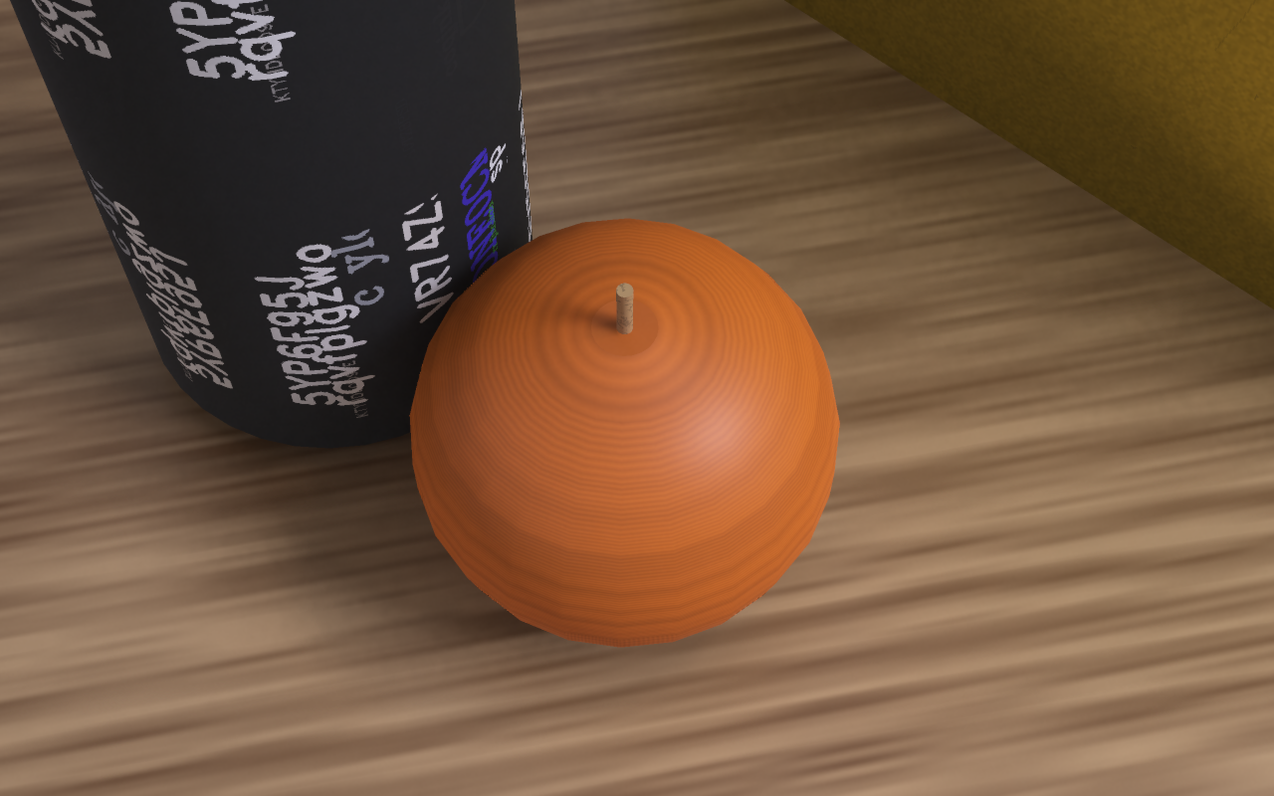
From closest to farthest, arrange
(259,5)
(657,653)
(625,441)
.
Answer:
1. (259,5)
2. (625,441)
3. (657,653)

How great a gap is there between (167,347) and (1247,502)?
7.77 inches

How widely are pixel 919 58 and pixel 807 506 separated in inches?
5.08

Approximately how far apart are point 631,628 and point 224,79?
105mm

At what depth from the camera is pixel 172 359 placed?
1.075 feet

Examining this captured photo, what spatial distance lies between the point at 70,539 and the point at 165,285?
0.198ft

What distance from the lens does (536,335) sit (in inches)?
10.91

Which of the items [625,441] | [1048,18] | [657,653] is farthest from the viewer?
[1048,18]

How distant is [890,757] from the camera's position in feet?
1.018

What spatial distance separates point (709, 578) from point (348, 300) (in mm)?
73

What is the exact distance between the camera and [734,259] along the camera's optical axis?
0.962 feet

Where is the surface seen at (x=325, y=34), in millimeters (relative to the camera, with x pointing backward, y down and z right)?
(-240, -48, -41)

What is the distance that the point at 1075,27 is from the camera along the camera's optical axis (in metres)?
0.340

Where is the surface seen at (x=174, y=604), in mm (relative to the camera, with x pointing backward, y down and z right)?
(-324, 37, -82)

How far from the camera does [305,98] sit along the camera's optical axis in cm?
24.9

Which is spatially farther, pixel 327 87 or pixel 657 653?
pixel 657 653

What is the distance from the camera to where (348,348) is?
0.305 metres

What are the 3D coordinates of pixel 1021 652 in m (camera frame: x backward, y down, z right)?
(-0.320, 0.045, 0.067)

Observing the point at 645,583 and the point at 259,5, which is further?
the point at 645,583

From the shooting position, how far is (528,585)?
283 mm

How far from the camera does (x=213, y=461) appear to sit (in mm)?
338

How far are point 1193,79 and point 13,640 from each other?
0.232 meters
